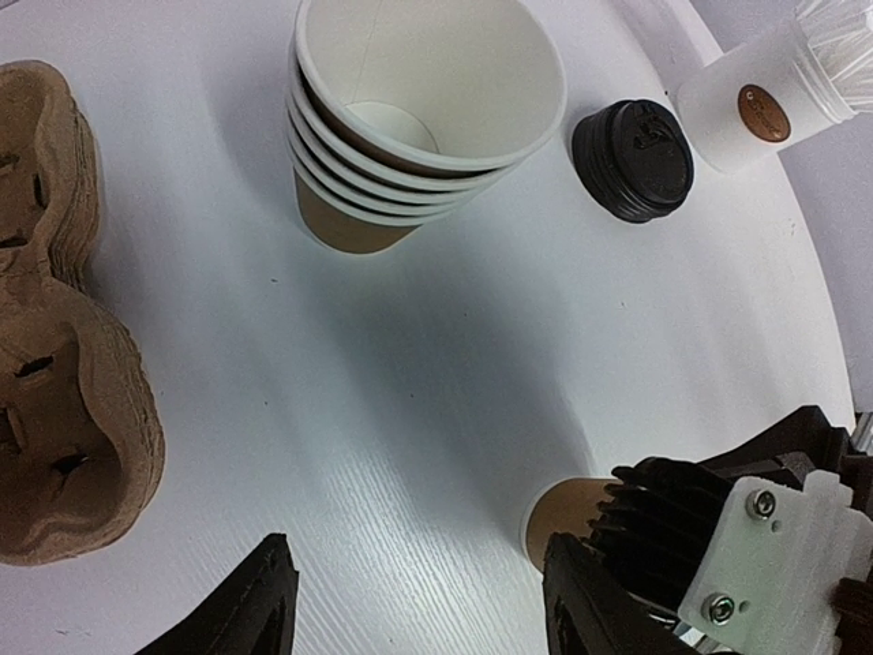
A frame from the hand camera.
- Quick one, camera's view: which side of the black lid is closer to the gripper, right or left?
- Left.
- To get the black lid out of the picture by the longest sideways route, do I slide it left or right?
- Left.
